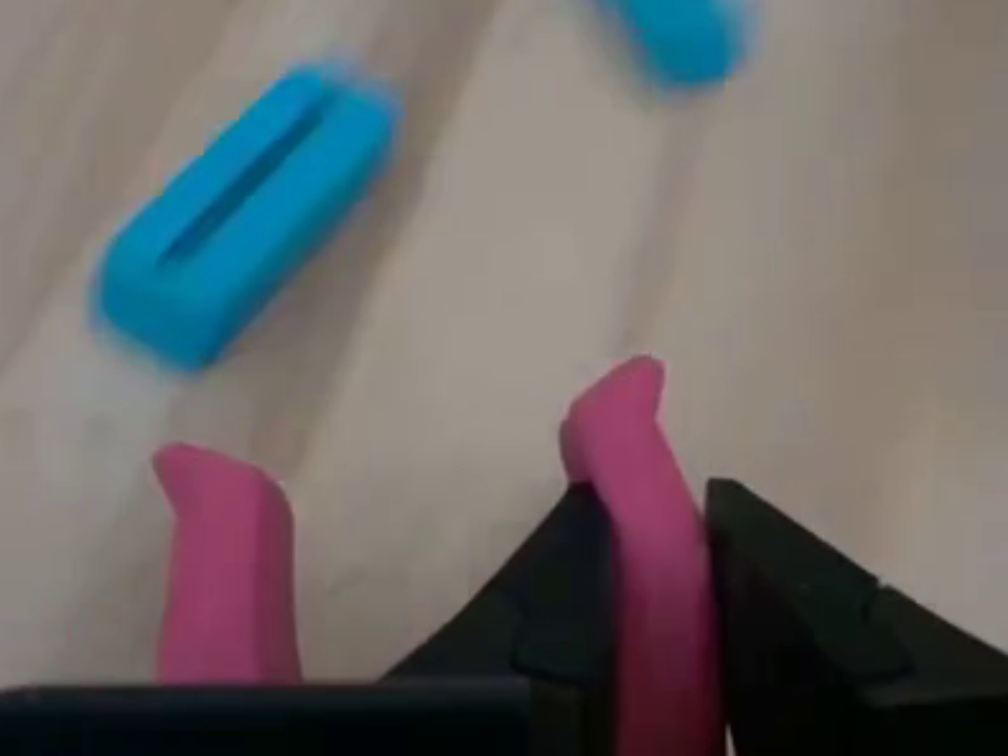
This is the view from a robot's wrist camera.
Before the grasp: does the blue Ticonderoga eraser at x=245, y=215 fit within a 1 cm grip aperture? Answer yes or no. No.
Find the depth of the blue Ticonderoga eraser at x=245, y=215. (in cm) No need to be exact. 13 cm.
